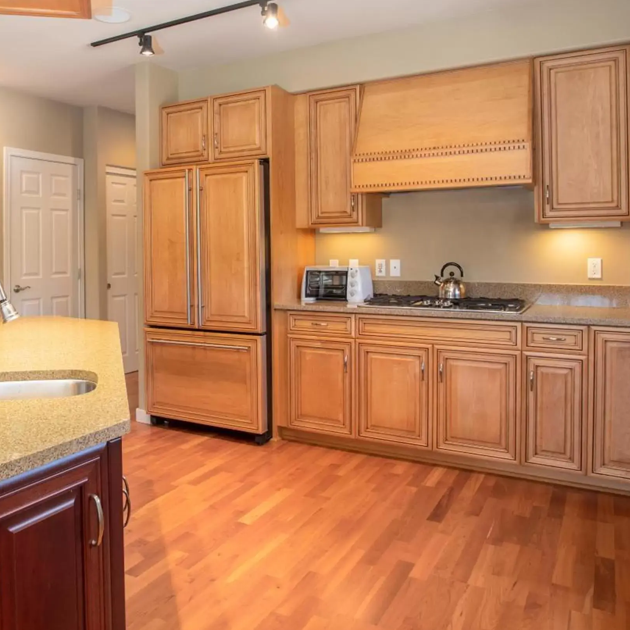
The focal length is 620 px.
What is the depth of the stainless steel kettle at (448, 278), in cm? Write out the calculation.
Endpoints: (450, 261), (450, 299)
True size ≈ 23.1 cm
Size in pixels = 299 - 261 = 38 px
Depth = focal length × true size / size in pixels = 620 × 23.1 / 38 = 376.9 cm
